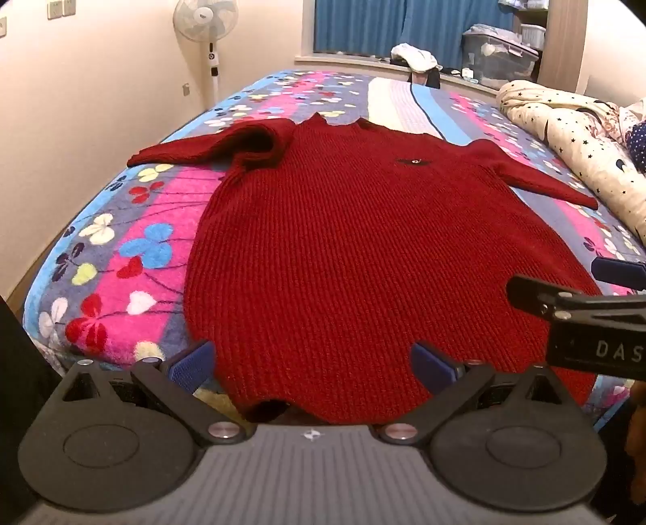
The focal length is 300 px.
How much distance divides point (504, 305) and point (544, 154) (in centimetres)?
96.8

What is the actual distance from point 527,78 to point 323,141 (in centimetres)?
237.5

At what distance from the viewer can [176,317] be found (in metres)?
0.254

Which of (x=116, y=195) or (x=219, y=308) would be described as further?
(x=116, y=195)

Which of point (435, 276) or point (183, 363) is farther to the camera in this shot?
point (435, 276)

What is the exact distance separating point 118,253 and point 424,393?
1.140ft

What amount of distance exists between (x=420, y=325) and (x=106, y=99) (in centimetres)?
169.8

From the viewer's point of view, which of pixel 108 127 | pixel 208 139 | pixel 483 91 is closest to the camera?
pixel 208 139

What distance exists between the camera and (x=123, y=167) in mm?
1375

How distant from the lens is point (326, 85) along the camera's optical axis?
3.624ft

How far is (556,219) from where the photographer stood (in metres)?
0.426

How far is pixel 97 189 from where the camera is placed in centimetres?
120.7

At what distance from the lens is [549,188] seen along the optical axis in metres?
0.502

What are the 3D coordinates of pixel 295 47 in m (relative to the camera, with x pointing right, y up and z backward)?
(-0.141, 1.617, -1.746)

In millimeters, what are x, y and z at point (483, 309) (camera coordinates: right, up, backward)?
(162, -38, -255)

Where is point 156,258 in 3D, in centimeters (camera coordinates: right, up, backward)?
(-17.4, 1.2, -29.9)

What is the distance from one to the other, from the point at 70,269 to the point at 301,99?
0.843 m

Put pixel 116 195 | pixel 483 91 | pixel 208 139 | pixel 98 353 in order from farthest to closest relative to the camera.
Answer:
pixel 483 91
pixel 208 139
pixel 116 195
pixel 98 353

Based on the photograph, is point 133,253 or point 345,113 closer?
point 133,253

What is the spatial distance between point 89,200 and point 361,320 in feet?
5.036

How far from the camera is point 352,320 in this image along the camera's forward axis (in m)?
0.246

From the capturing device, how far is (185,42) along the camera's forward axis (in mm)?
1508

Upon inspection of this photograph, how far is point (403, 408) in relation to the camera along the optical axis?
194mm
